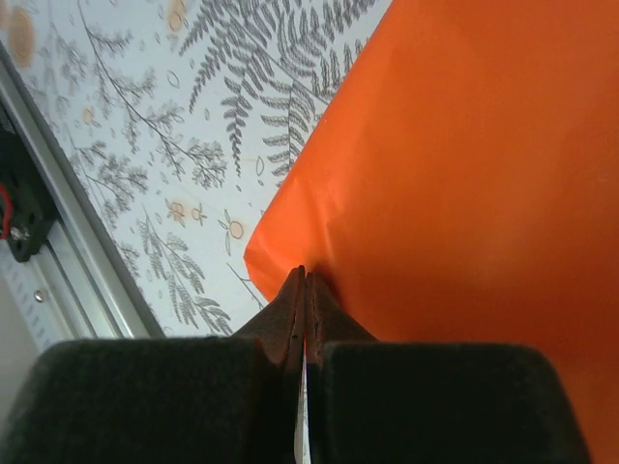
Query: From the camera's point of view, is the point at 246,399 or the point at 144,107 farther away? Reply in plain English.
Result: That's the point at 144,107.
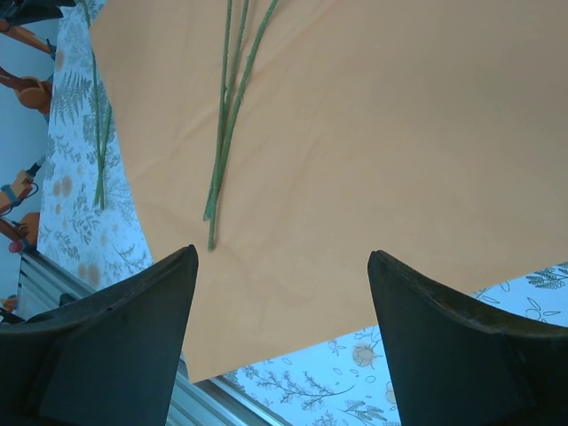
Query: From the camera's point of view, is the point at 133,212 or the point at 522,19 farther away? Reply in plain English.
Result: That's the point at 133,212.
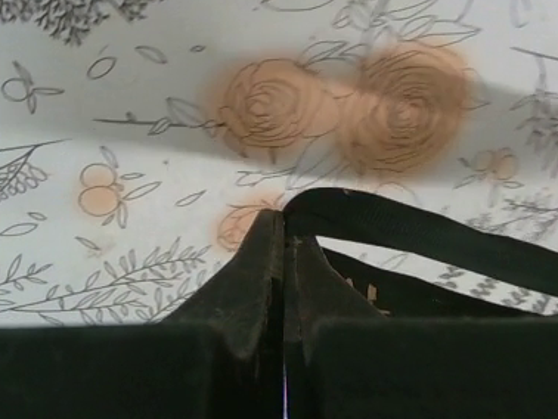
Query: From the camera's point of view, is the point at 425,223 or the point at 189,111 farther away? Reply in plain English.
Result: That's the point at 425,223.
